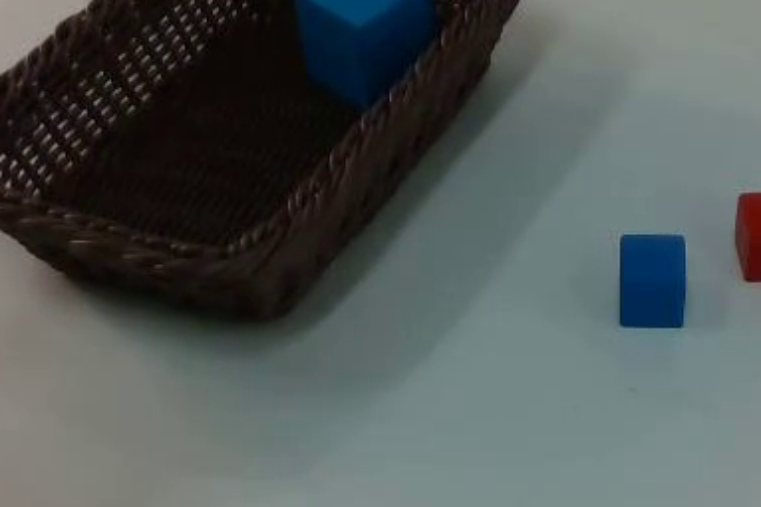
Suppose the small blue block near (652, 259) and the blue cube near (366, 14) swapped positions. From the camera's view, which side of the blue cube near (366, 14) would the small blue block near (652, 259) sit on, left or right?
Left.
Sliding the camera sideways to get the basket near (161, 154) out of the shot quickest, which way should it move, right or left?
Right.
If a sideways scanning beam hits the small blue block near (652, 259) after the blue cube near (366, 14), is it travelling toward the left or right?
Right.
